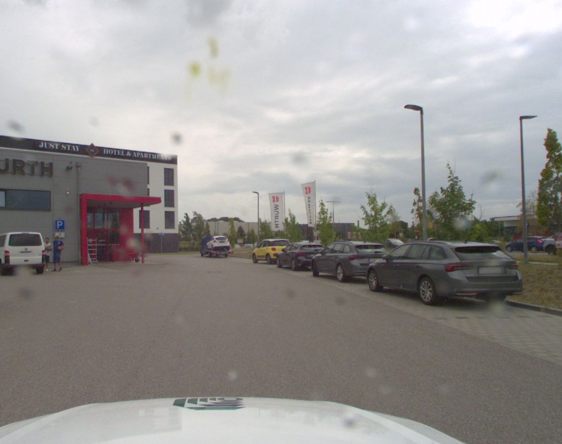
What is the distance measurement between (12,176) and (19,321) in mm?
18496

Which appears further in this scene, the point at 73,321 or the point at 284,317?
the point at 284,317

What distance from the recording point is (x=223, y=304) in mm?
9921

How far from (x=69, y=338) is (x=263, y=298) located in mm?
5728

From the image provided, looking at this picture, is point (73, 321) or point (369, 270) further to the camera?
point (369, 270)

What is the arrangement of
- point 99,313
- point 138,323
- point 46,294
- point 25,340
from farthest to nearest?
point 46,294 > point 99,313 > point 138,323 > point 25,340

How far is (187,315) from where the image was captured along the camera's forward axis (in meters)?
8.46

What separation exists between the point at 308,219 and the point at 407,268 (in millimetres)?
28205

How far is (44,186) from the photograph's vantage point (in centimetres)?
2321

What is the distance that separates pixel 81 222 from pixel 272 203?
77.3 feet

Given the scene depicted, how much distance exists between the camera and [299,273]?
20.2 m

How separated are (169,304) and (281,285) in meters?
5.14

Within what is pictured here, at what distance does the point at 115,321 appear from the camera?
764cm

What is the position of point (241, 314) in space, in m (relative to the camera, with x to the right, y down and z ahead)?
(-0.85, 1.84, 8.49)

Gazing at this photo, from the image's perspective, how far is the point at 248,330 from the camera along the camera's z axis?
701 cm

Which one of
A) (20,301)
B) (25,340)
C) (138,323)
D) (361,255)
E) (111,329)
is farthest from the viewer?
(361,255)

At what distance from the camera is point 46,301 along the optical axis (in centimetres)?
1001

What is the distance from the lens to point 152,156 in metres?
60.0

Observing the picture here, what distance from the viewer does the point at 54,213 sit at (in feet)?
77.0

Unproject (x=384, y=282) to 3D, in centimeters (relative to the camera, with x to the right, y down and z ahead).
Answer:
(268, 166, 1242)

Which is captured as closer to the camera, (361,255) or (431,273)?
(431,273)

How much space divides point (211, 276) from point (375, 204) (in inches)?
521

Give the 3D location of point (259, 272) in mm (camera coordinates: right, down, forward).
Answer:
(-1205, 2379, 20492)
